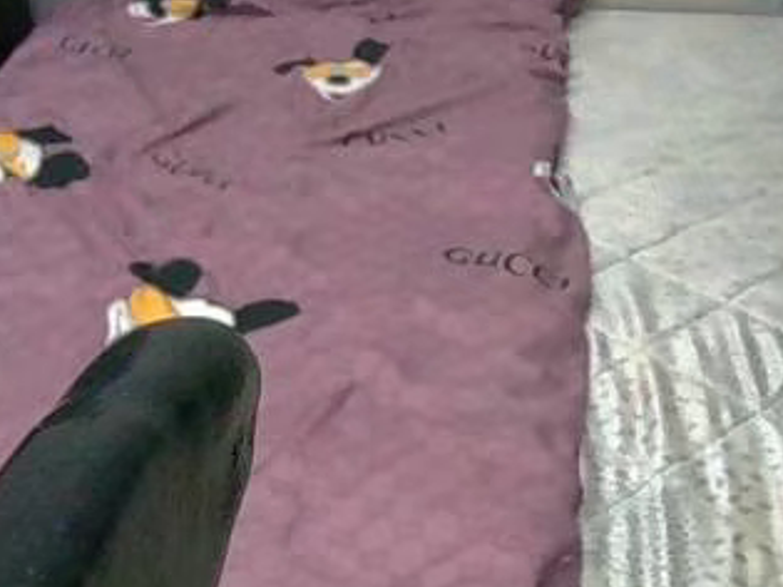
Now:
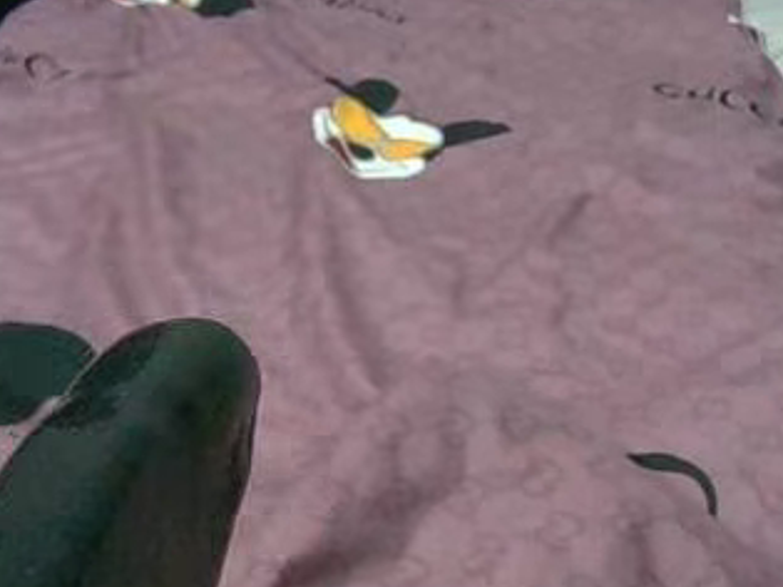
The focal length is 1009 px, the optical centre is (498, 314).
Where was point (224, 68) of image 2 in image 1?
[41, 253]
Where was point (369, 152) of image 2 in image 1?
hidden
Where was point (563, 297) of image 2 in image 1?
[297, 509]
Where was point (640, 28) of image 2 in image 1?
[448, 183]
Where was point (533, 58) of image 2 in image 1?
[339, 224]
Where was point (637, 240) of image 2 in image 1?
[382, 439]
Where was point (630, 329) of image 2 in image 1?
[350, 543]
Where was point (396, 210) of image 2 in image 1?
hidden
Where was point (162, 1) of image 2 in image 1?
out of view
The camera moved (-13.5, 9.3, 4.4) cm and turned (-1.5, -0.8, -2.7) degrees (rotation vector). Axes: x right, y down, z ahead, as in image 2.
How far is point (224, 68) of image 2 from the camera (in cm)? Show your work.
In image 1: (41, 253)
Lens distortion: small
Without the rotation = (41, 253) rotated by (1.5, 0.8, 2.7) degrees = (61, 206)
Shift in x = 61 − 224 = -163 px
Pixels from centre = 61 − 498 = -437 px
Depth = (focal length × move right − pixels from centre × move ahead) ÷ shift = (1009 × (-13.5) − (-437) × 4.4) ÷ (-163) = (-13621.5 − (-1922.8)) ÷ (-163) = -11698.7 ÷ (-163) = 71.8 cm
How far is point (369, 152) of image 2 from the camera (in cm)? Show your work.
In image 1: hidden, so can't triangulate
Depth by eye ≈ 61.8 cm
